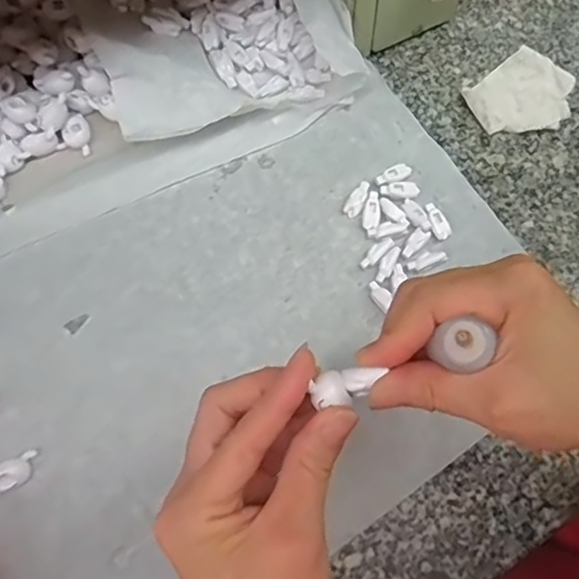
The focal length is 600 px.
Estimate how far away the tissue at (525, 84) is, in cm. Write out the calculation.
Edge pixels: (485, 132), (569, 72)
True size: about 8.5 cm
Size in pixels = sqrt((569 - 485)^2 + (132 - 72)^2) = 103 px
Distance = focal length * true size / size in pixels = 600 * 8.5 / 103 = 49.5 cm
